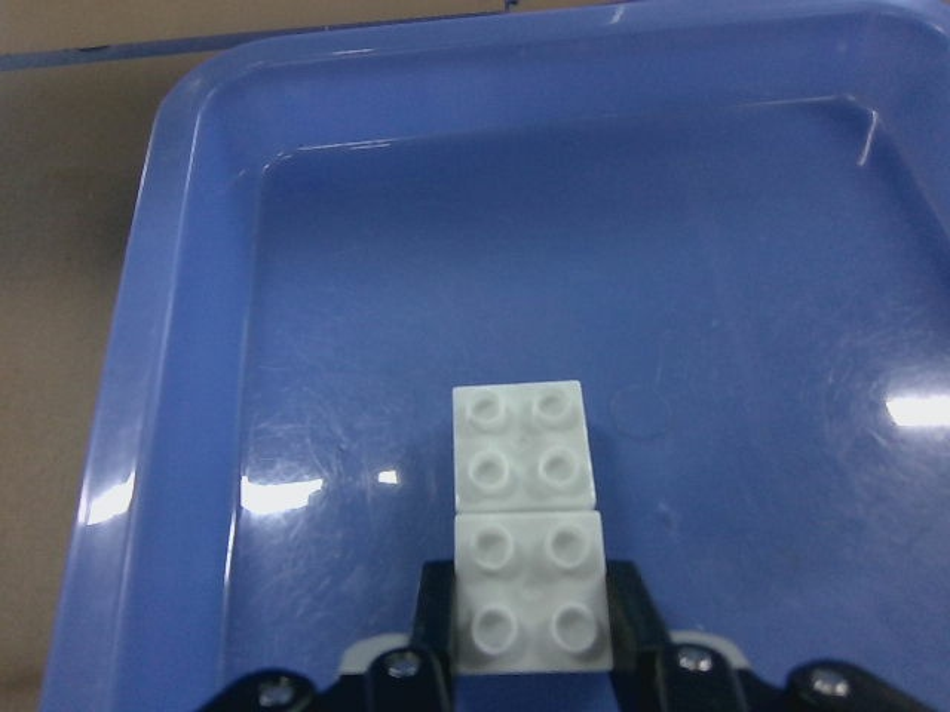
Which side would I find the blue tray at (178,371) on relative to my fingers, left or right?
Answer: Left
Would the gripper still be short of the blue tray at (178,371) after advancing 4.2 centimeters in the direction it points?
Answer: No
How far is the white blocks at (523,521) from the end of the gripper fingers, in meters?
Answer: 0.023 meters
